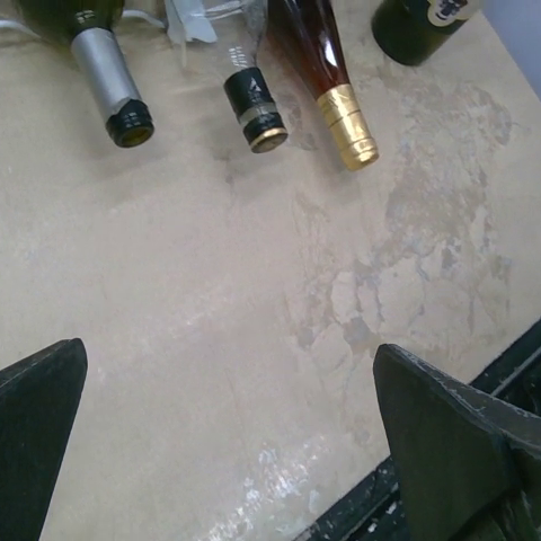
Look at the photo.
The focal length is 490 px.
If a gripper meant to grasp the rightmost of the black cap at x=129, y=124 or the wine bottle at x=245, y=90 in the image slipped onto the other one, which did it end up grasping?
The black cap.
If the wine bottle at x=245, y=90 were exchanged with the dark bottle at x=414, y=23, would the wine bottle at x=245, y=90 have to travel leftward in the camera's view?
No.
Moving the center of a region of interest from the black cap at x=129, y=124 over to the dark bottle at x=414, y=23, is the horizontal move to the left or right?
Right.
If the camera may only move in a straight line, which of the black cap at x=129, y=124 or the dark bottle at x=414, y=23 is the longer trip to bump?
The dark bottle.
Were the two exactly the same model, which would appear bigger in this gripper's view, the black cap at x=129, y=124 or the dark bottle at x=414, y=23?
The black cap.
